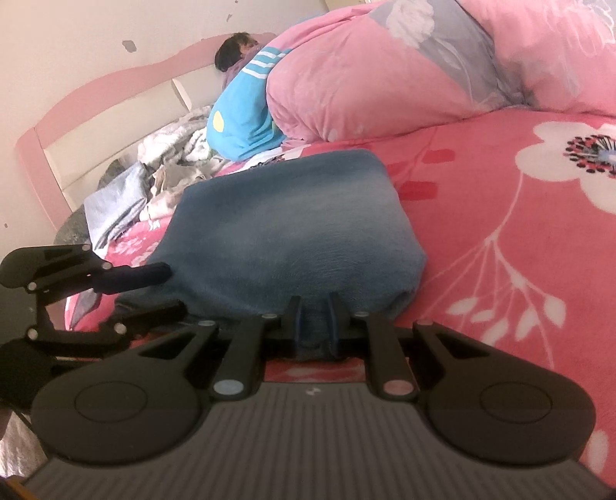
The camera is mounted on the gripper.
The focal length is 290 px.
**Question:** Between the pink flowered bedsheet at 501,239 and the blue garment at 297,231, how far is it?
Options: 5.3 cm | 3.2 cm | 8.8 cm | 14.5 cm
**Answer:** 14.5 cm

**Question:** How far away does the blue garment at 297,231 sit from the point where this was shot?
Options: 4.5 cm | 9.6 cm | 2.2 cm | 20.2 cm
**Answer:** 20.2 cm

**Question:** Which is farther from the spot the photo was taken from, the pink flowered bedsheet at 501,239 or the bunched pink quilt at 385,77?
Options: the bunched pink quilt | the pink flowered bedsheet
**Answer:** the bunched pink quilt

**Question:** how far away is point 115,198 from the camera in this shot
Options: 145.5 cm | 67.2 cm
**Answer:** 67.2 cm

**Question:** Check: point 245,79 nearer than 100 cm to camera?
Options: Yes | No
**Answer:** Yes

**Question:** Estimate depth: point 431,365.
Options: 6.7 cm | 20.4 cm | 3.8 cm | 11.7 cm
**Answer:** 6.7 cm

